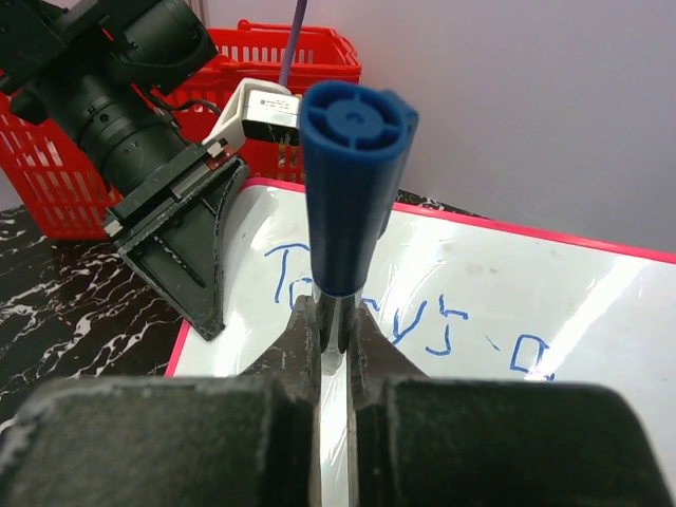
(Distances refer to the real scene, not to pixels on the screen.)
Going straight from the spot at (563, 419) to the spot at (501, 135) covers 0.66 m.
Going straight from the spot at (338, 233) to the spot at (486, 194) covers 0.67 m.
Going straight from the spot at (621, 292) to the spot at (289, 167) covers 0.38 m.
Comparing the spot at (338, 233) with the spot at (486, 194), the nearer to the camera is the spot at (338, 233).
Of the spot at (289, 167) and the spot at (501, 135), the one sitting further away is the spot at (501, 135).
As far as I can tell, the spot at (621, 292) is 0.28 m from the camera.
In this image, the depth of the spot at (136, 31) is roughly 0.26 m.
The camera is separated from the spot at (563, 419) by 0.03 m.
